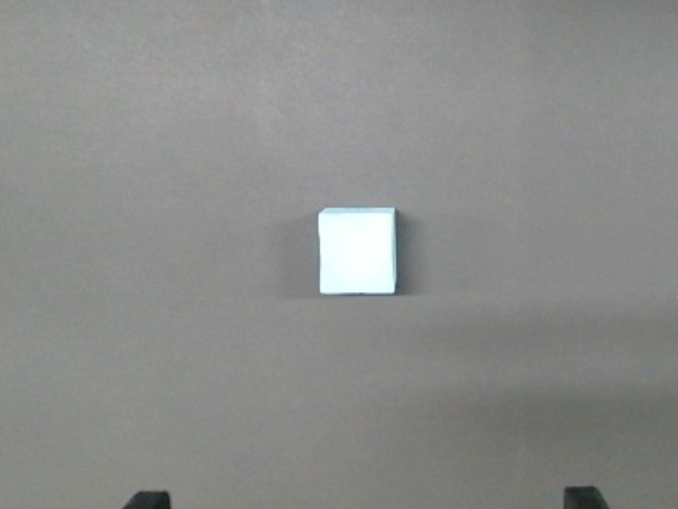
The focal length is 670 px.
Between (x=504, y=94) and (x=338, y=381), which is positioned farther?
(x=338, y=381)

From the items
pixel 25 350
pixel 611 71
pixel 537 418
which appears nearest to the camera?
pixel 611 71

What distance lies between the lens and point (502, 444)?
1.921 ft

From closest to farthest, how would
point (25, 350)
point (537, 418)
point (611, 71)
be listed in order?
point (611, 71), point (537, 418), point (25, 350)

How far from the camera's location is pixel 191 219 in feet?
1.941

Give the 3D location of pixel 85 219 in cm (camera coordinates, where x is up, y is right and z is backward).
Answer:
(3.0, -21.5, -60.2)

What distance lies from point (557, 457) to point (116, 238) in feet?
1.426

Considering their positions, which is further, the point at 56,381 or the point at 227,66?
the point at 56,381

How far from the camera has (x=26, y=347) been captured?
62.4 centimetres

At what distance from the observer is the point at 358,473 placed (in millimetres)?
605

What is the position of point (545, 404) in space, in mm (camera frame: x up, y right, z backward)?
(-133, 184, -577)

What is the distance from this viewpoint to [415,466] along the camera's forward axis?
0.598 m

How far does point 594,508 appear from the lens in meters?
0.129

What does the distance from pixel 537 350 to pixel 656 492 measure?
176 mm

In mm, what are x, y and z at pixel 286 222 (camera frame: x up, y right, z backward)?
(27, -44, -583)

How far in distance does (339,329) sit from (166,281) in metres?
0.156

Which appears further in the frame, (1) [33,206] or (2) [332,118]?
(1) [33,206]

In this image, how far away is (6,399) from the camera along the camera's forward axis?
0.633m

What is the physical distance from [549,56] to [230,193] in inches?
11.36

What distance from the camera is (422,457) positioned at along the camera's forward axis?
0.596 metres

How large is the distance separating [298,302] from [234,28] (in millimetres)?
233

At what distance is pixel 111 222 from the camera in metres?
0.600

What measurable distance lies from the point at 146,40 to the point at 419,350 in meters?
0.345
